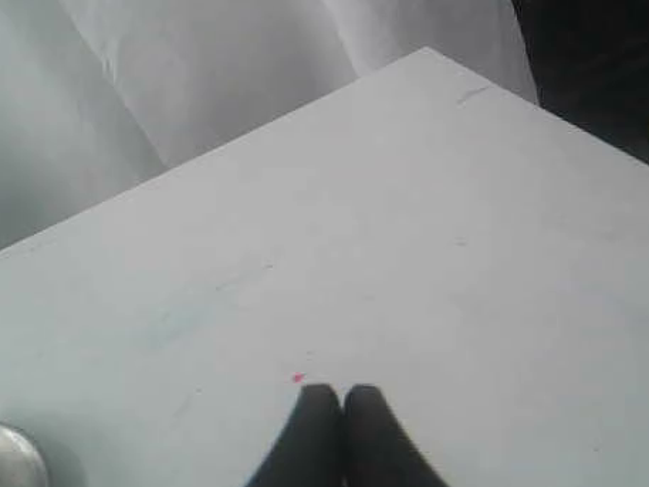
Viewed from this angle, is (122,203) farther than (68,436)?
Yes

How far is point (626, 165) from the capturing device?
46.2 centimetres

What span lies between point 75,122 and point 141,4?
13.6cm

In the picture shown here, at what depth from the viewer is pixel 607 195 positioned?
1.450 ft

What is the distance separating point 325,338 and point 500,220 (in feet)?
0.462

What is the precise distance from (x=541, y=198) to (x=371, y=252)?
118 mm

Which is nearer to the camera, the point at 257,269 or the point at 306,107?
the point at 257,269

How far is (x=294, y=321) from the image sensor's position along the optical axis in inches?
17.33

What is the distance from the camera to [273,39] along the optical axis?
0.685m

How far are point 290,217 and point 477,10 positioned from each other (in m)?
0.331

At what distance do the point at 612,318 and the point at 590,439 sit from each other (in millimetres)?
77

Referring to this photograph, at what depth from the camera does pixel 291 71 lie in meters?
0.710

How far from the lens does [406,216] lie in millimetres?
496

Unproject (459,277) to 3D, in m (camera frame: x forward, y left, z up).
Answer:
(0.423, -0.082, -0.021)

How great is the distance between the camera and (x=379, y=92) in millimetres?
684

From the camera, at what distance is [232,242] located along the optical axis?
54.4cm

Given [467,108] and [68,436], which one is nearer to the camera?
[68,436]

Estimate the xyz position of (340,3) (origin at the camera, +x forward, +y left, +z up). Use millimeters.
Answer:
(678, -15, 231)

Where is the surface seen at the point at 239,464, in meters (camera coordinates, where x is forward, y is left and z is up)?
(0.359, 0.044, -0.113)

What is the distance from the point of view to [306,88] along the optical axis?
0.725 meters

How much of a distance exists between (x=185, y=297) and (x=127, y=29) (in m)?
0.277
